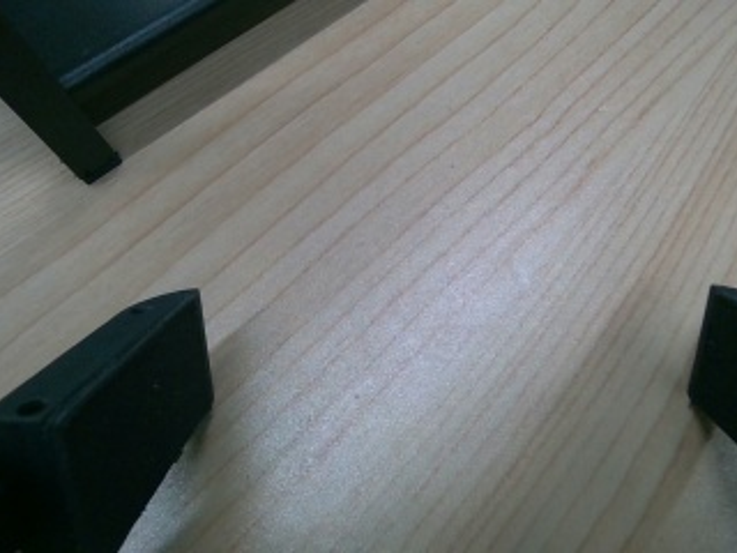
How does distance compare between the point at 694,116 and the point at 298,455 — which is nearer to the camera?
the point at 298,455

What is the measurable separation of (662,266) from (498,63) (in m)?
0.052

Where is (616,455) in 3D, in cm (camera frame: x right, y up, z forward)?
(3.4, -2.4, 6.6)

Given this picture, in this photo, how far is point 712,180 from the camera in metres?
0.086

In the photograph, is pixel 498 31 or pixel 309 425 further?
pixel 498 31

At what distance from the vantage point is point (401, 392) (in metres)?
0.070

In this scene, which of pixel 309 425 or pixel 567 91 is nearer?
pixel 309 425

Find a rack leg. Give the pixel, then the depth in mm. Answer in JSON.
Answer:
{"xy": [56, 127], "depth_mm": 80}

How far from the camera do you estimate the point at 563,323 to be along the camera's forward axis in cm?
7.4

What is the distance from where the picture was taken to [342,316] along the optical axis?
0.248ft

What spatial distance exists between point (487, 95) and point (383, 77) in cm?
2.1

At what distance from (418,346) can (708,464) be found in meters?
0.042

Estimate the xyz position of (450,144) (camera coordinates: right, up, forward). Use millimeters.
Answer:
(15, 24, 91)

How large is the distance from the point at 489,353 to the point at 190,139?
65mm

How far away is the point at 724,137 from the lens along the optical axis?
0.296 ft

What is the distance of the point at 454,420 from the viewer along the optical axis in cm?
6.8

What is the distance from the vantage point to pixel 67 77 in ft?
0.272

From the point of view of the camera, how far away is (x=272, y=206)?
8.5 cm
